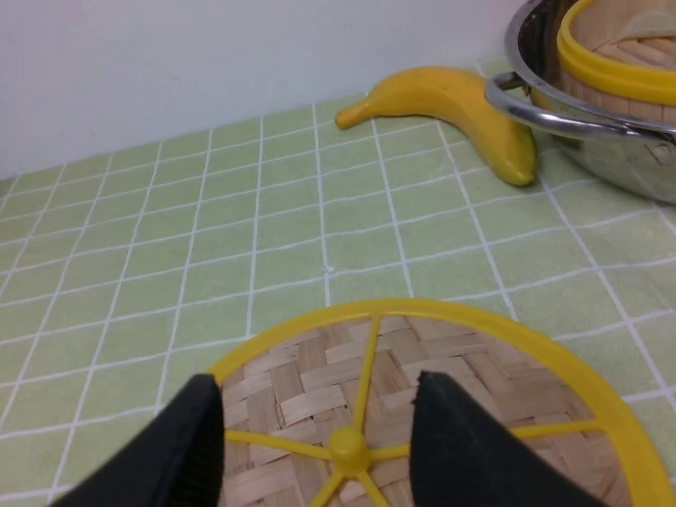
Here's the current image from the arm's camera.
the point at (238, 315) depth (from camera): 367 mm.
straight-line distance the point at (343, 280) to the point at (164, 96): 276 mm.
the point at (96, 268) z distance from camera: 435 mm.
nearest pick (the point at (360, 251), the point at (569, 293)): The point at (569, 293).
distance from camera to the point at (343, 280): 373 mm.
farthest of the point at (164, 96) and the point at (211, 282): The point at (164, 96).
